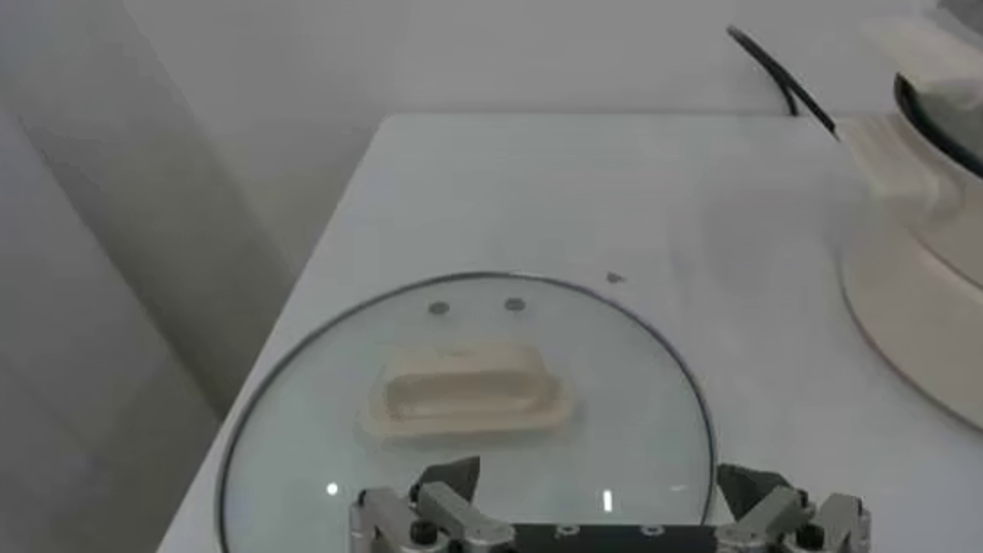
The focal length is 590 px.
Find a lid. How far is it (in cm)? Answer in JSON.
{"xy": [607, 464], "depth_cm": 33.8}
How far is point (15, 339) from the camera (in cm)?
52.6
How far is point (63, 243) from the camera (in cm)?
56.8
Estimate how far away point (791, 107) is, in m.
0.64
